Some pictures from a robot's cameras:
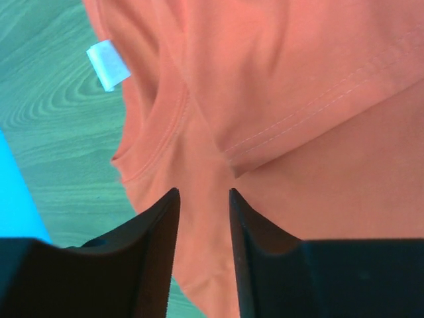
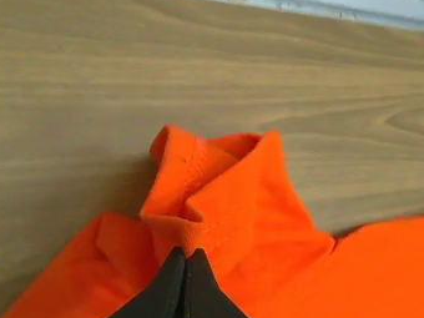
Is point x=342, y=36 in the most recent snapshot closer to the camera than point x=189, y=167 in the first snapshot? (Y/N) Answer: N
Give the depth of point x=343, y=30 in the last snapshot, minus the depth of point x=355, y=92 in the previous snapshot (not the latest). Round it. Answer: 19 cm
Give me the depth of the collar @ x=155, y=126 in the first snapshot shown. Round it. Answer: 19 cm
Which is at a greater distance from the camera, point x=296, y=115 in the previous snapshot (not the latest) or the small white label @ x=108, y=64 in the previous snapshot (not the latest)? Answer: the small white label @ x=108, y=64 in the previous snapshot (not the latest)
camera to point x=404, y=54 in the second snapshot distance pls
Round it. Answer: 34 cm
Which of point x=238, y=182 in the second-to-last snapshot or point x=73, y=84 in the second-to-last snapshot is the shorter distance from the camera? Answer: point x=238, y=182 in the second-to-last snapshot
